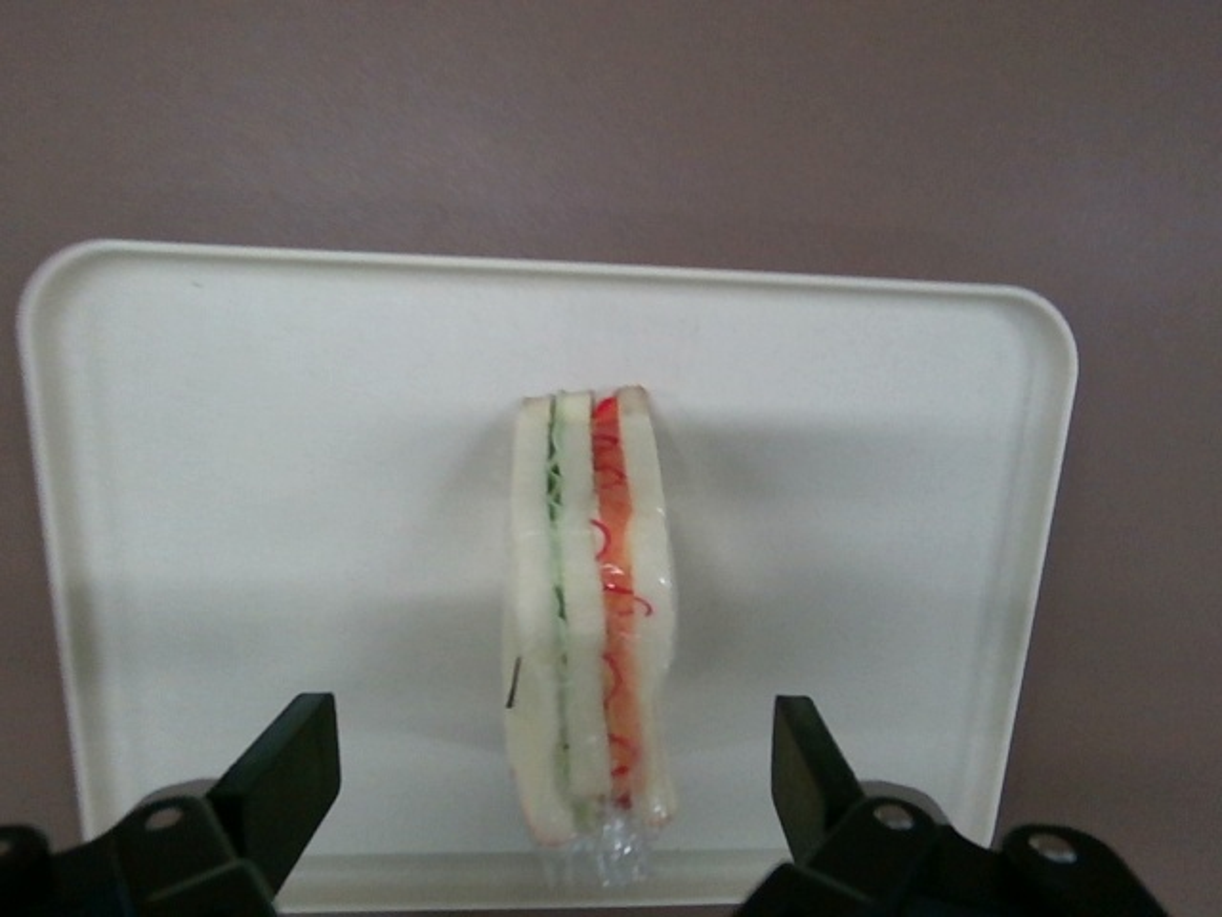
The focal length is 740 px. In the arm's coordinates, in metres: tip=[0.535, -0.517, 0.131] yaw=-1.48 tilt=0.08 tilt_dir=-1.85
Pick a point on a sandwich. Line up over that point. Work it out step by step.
Sandwich: pixel (589, 631)
Going straight down, the gripper lands at: (559, 597)
Gap right in the image ~ 0.008 m
Gap up in the image ~ -0.008 m
Image right, in the arm's axes = (cos(yaw), sin(yaw)) = (cos(-1.48), sin(-1.48)) = (0.091, -0.996)
Image up, in the arm's axes = (-sin(yaw), cos(yaw)) = (0.996, 0.091)
Move = gap right * image right + gap up * image up = 0.008 * (0.091, -0.996) + (-0.008) * (0.996, 0.091) = (-0.007, -0.009) m
New position = tip + move = (0.535, -0.517) + (-0.007, -0.009) = (0.528, -0.526) m
Distance to move = sqrt((-0.007)**2 + (-0.009)**2) = 0.011 m
Lined up already (within 0.02 m)? 0.011 < 0.02, so yes
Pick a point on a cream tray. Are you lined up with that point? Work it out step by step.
Cream tray: pixel (287, 480)
Going straight down, the gripper lands at: (559, 597)
Gap right in the image ~ -0.101 m
Gap up in the image ~ 0.026 m
Image right, in the arm's axes = (cos(yaw), sin(yaw)) = (cos(-1.48), sin(-1.48)) = (0.091, -0.996)
Image up, in the arm's axes = (-sin(yaw), cos(yaw)) = (0.996, 0.091)
Move = gap right * image right + gap up * image up = -0.101 * (0.091, -0.996) + 0.026 * (0.996, 0.091) = (0.017, 0.103) m
New position = tip + move = (0.535, -0.517) + (0.017, 0.103) = (0.552, -0.414) m
Distance to move = sqrt(0.017**2 + 0.103**2) = 0.104 m
Lined up (within 0.02 m)? 0.104 >= 0.02, so no
